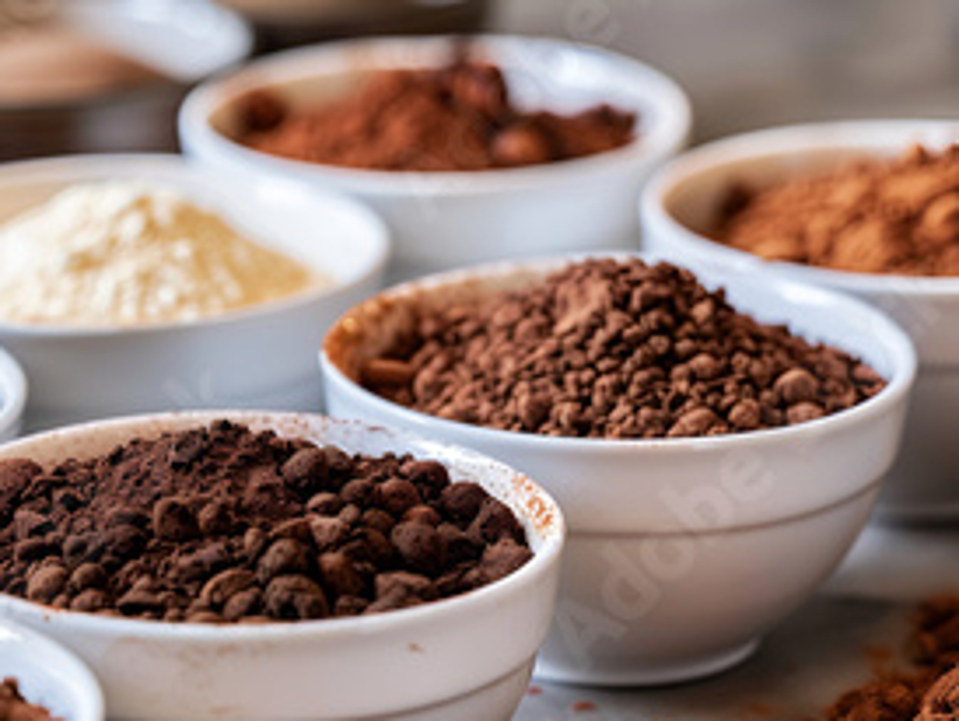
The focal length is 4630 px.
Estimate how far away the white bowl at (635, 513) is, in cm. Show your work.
Edges: (321, 375), (916, 375)
True size: about 11.1 cm
Apparent size = 916 - 321 = 595 px
Depth = focal length * true size / apparent size = 4630 * 11.1 / 595 = 86.4 cm
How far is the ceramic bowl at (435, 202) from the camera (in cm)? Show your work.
Edges: (181, 148), (692, 122)
True size: about 11.2 cm
Apparent size = sqrt((692 - 181)^2 + (148 - 122)^2) = 512 px
Depth = focal length * true size / apparent size = 4630 * 11.2 / 512 = 101.3 cm
